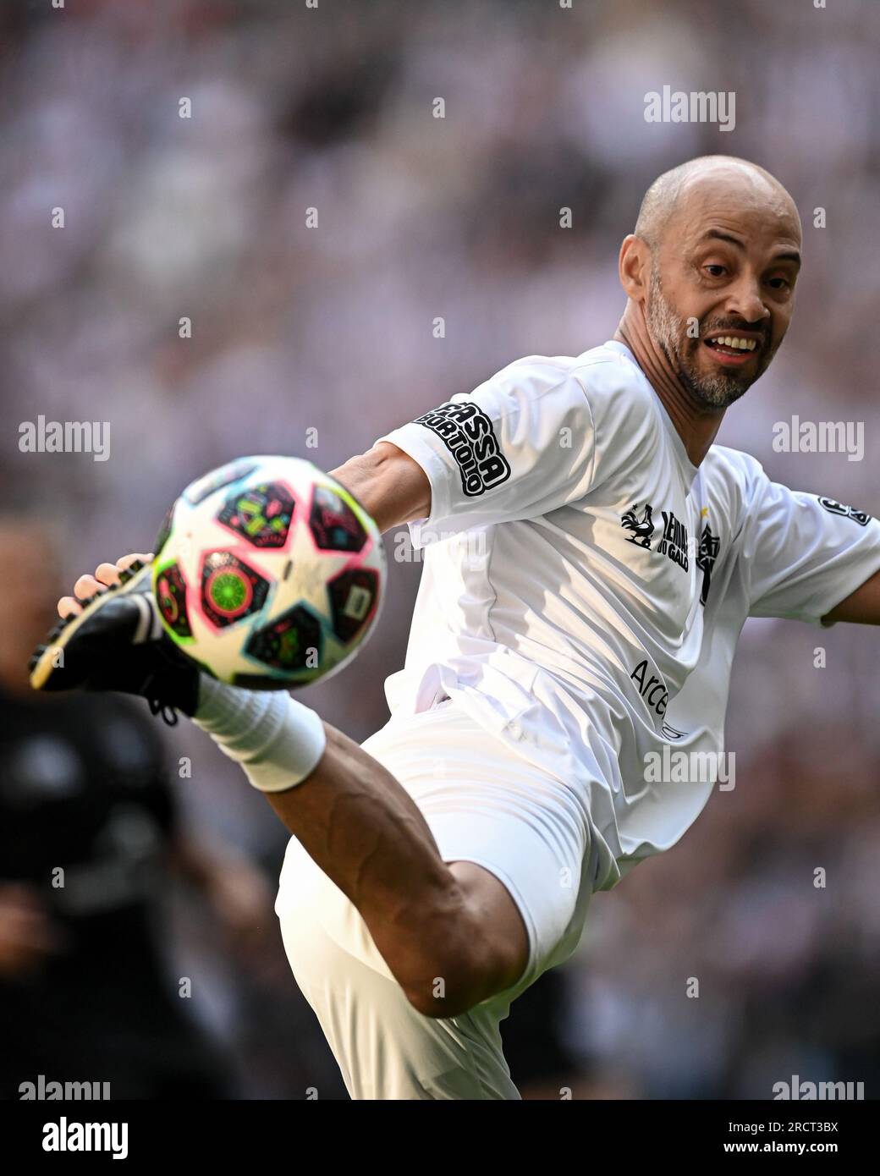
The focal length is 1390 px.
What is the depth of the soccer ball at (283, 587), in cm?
161.3
